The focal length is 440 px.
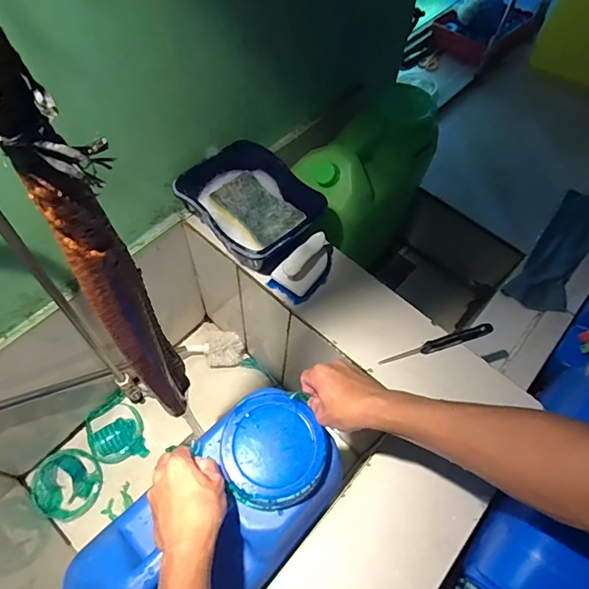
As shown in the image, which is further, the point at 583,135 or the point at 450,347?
the point at 583,135

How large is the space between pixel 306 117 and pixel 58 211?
2.391 feet

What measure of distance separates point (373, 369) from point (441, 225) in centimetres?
57.3

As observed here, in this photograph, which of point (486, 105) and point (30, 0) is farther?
point (486, 105)

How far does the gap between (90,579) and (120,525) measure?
64 millimetres

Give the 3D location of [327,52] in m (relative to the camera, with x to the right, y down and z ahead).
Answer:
(0.065, -0.468, 0.855)

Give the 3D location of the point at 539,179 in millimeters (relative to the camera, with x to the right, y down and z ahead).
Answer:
(615, -289, 1115)

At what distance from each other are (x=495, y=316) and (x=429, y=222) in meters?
0.316

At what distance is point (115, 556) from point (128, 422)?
473 mm

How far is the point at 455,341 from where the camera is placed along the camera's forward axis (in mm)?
649

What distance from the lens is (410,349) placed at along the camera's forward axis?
0.643m

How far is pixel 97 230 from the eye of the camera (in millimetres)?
285

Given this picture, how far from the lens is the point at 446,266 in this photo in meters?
1.137

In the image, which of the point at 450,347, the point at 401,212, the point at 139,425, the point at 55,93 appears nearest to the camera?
the point at 55,93

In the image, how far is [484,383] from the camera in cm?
62.6

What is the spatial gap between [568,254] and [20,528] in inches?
47.48

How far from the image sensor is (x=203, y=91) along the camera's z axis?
2.114 ft

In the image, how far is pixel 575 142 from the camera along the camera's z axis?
1215 mm

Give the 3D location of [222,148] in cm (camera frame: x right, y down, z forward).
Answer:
(-11.7, -23.8, 72.1)

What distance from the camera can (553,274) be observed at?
90.8cm

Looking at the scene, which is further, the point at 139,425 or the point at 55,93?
the point at 139,425

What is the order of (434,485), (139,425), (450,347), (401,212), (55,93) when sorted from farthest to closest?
(401,212), (139,425), (450,347), (434,485), (55,93)

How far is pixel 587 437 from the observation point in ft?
1.059
